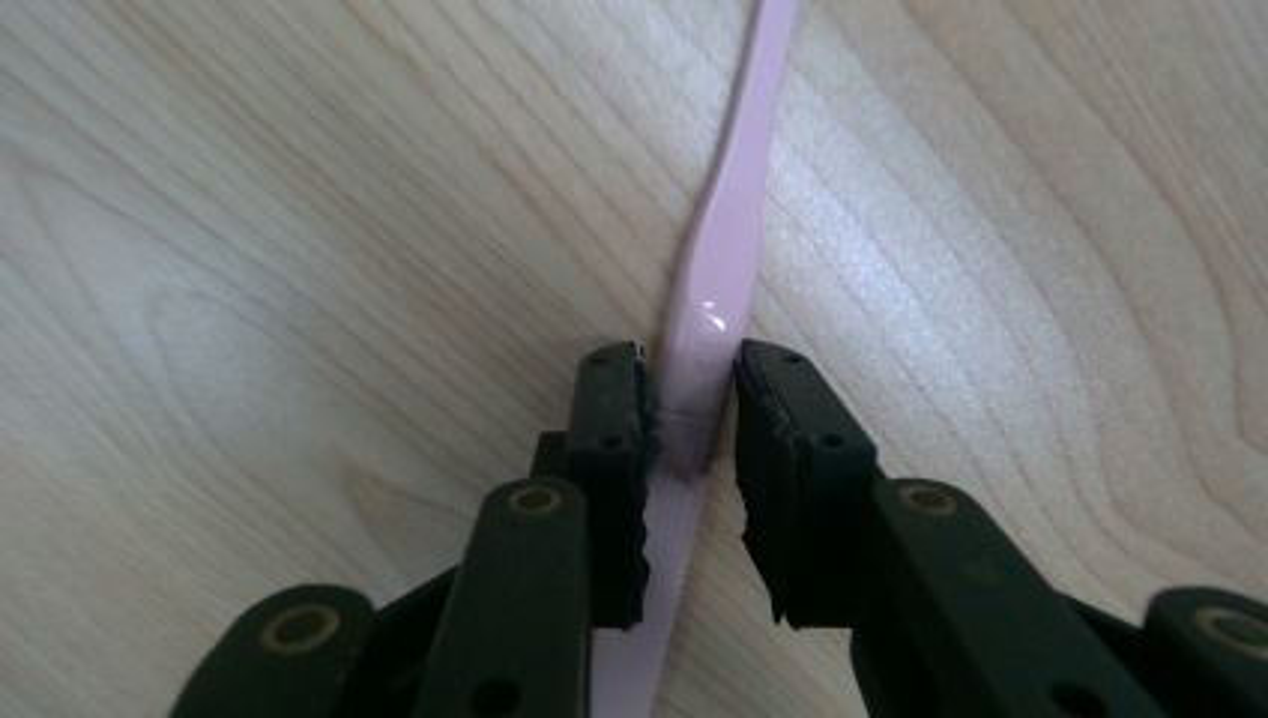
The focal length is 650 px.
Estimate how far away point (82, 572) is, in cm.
11.8
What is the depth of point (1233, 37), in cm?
10.4
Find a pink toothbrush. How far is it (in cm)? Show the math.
Position in the image: (707, 324)
Endpoints: (661, 350), (731, 367)
Size in pixels = sqrt((731 - 661)**2 + (367 - 350)**2) = 72 px
Real size ~ 1.0 cm
Distance = focal length * real size / size in pixels = 650 * 1.0 / 72 = 9.0 cm
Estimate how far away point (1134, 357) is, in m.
0.11
